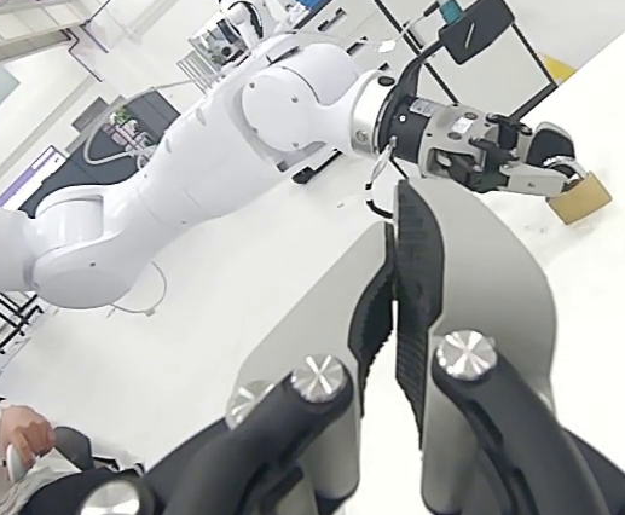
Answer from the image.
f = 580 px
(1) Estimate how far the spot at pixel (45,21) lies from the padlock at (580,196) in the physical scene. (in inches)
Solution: Approx. 267.7 in
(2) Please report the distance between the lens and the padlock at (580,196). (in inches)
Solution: Approx. 18.2 in
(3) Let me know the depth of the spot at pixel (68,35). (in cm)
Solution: Approx. 605.4 cm
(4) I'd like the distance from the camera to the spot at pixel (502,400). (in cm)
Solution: Approx. 8.0 cm
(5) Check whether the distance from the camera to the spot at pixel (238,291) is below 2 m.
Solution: No
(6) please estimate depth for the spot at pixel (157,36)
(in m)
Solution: Approx. 5.941 m
